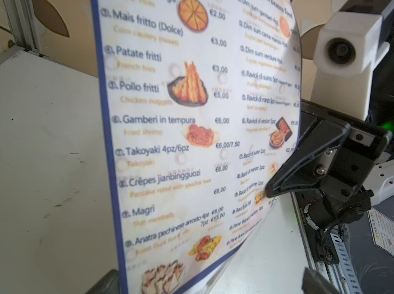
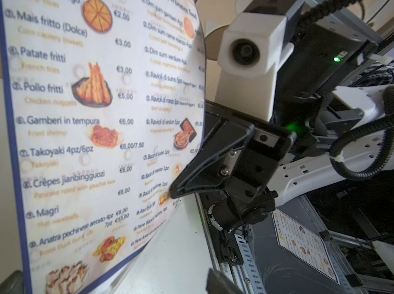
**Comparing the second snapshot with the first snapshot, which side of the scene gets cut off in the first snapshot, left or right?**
Right

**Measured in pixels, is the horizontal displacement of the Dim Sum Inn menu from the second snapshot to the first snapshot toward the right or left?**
Right

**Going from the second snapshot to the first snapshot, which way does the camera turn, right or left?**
Left

